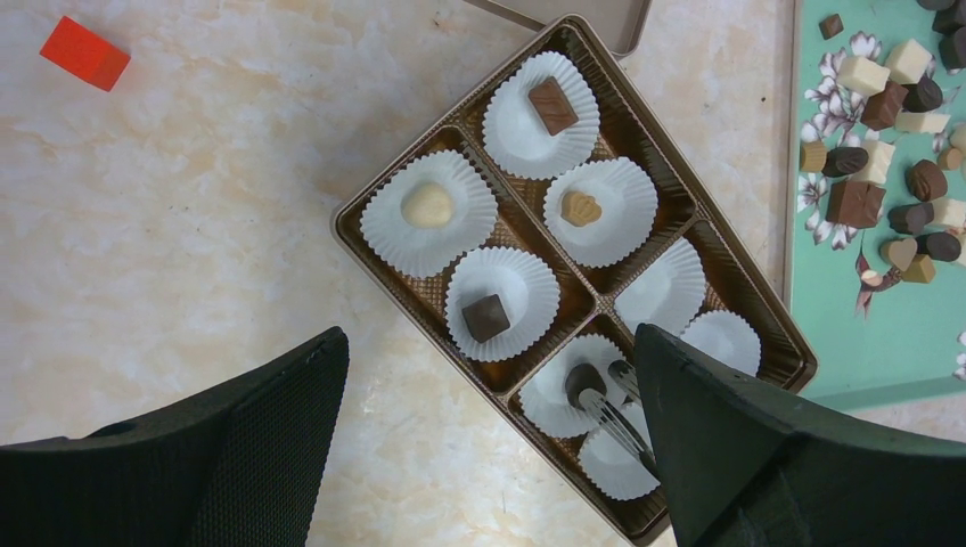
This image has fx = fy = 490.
How far in front of the end effector tip, along its axis, is the red block? Roughly is fine. Answer in a sentence. Ignoring sideways offset, the red block is ahead of the fingertips along the gripper's pointing direction by 18 centimetres.
Sideways, where's the red block compared to the fingertips? Roughly is fine. Answer in a sentence. Relative to the jaws, the side-to-side position of the red block is 22 centimetres to the left.
